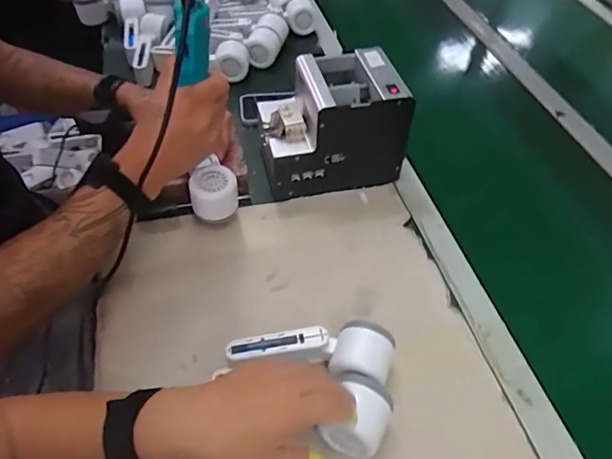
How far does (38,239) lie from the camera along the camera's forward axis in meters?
0.463

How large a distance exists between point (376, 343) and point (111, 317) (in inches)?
11.28

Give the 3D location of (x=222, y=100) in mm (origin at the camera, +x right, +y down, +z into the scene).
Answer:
(-88, -137, 521)

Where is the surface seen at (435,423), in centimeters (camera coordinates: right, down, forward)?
(12.9, 19.3, 48.0)

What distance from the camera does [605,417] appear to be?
1.622ft

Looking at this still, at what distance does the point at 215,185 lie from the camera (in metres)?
0.585

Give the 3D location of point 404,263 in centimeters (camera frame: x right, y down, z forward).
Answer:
(12.1, 4.2, 59.9)

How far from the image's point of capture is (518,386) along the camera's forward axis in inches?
19.87

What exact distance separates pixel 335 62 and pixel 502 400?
468mm

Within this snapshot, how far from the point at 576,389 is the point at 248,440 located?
1.232ft

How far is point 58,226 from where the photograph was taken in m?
0.475

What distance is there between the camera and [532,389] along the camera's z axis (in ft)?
1.656

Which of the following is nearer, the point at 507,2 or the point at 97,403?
the point at 97,403

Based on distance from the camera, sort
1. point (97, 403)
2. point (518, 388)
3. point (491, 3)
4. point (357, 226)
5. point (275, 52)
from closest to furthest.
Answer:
point (97, 403)
point (518, 388)
point (357, 226)
point (275, 52)
point (491, 3)

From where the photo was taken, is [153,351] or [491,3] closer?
[153,351]

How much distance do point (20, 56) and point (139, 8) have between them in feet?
0.918

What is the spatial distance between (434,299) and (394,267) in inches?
2.44

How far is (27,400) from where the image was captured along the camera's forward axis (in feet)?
1.264

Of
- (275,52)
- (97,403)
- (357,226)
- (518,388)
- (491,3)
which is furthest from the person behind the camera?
(491,3)

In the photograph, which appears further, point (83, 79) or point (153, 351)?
point (83, 79)

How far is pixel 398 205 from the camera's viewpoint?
2.184 ft

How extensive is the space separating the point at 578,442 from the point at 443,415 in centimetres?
13.5

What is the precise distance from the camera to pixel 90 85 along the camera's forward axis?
0.670 meters
